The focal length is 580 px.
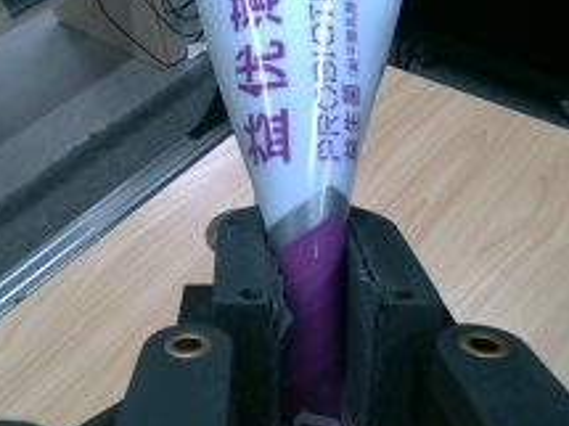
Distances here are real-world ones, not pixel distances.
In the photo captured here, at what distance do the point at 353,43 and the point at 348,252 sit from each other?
0.109ft

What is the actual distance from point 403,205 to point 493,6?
104.1cm

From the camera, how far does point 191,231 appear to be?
450mm

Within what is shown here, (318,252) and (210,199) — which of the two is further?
(210,199)

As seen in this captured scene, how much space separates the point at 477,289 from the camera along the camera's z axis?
396 millimetres

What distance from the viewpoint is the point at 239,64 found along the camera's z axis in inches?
3.58

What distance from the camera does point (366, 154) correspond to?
495mm

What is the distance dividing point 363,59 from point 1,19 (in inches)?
55.44

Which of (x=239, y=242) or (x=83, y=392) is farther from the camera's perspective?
(x=83, y=392)

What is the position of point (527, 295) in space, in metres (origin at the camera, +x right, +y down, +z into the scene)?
(0.160, 0.054, 0.390)

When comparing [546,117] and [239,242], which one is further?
[546,117]

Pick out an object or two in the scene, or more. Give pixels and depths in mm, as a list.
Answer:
- white-and-purple toothpaste tube [300, 130]: 91 mm
- wooden table [530, 234]: 425 mm

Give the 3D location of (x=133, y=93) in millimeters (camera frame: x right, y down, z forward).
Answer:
(-437, -343, 1634)

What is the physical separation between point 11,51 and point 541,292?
1.911 m

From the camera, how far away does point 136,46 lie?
1733 mm

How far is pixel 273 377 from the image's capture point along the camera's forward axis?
3.18 inches

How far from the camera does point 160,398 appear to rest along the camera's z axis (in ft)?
0.201

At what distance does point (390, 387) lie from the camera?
0.081 m
